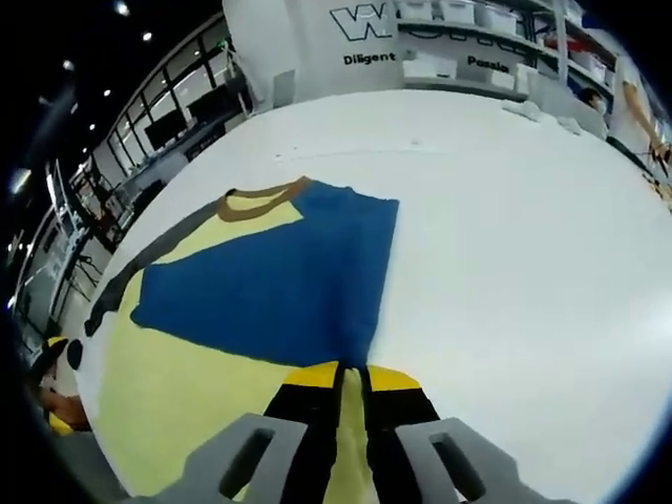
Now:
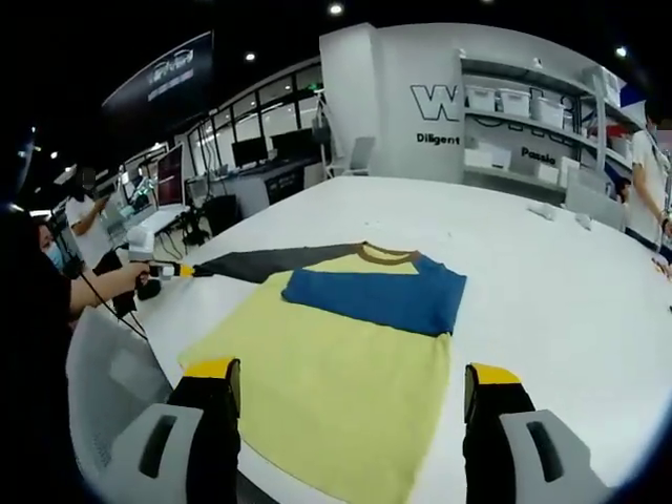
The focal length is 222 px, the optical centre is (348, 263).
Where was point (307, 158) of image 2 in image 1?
[225, 113]
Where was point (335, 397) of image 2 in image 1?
out of view
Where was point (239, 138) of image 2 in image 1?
[155, 120]
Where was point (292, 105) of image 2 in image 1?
[203, 68]
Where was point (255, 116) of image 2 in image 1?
[168, 93]
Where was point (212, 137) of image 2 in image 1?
[131, 131]
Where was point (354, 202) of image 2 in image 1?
[266, 136]
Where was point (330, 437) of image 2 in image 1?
out of view
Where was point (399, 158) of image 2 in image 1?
[328, 85]
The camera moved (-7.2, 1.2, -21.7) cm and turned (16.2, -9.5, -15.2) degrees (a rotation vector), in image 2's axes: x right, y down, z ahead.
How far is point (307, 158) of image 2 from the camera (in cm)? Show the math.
In image 1: (225, 113)
Lens distortion: too large to triangulate
Estimated depth ≈ 250.9 cm
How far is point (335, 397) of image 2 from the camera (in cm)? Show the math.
In image 1: out of view, so can't triangulate
Estimated depth ≈ 22.3 cm
